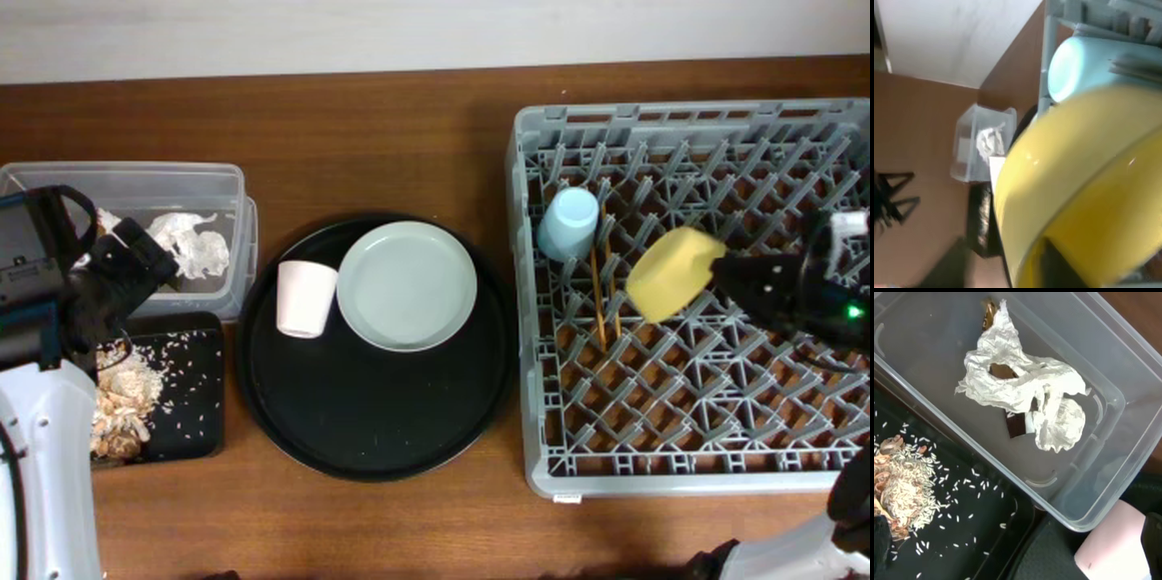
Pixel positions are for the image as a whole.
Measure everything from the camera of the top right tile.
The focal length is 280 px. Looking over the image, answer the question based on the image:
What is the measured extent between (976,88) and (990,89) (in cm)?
23.0

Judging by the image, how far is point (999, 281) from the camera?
65.9 centimetres

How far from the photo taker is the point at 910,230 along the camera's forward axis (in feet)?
3.40

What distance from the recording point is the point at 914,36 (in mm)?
818

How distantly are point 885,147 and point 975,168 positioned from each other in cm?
56.8

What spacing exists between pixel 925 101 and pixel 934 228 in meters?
0.51

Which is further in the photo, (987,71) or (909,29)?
(987,71)

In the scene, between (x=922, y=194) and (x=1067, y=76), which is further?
(x=922, y=194)

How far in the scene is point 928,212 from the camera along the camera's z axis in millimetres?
1072

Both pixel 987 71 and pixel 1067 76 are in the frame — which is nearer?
pixel 1067 76

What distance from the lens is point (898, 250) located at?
1012 mm

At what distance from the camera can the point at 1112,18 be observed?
340 mm

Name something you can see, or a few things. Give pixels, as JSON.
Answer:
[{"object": "bowl", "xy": [1117, 171]}]

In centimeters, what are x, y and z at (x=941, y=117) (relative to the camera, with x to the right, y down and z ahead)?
(-31.4, -10.7, 114.2)

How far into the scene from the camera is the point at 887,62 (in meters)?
0.99

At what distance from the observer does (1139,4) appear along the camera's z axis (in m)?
0.23

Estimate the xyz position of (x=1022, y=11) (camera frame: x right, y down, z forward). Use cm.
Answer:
(1.0, -31.8, 67.5)

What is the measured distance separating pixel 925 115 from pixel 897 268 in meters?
0.59
